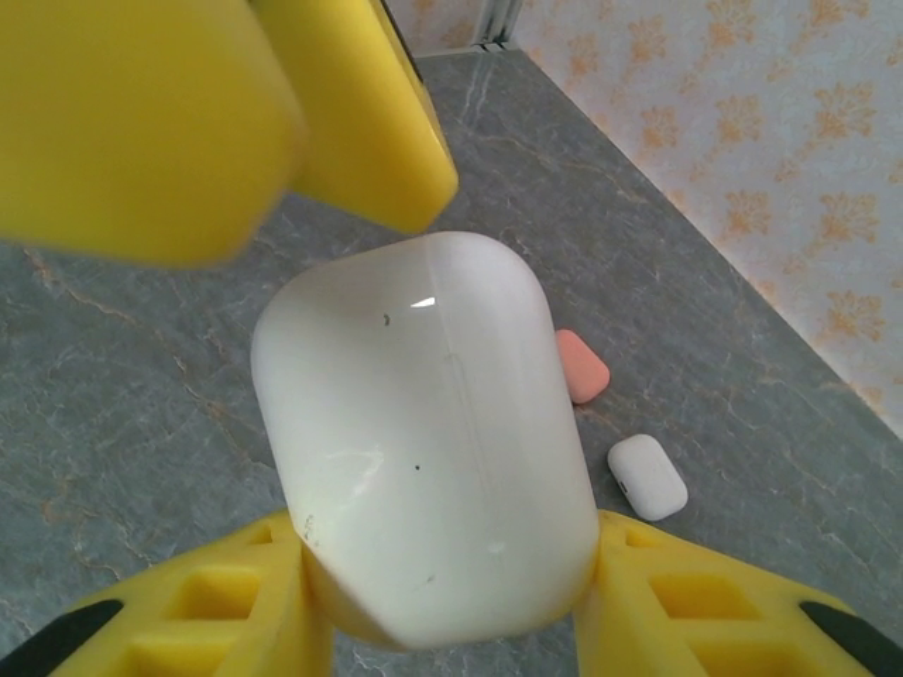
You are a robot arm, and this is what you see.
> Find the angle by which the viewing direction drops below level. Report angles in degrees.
54
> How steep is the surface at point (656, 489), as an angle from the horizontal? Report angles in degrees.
10
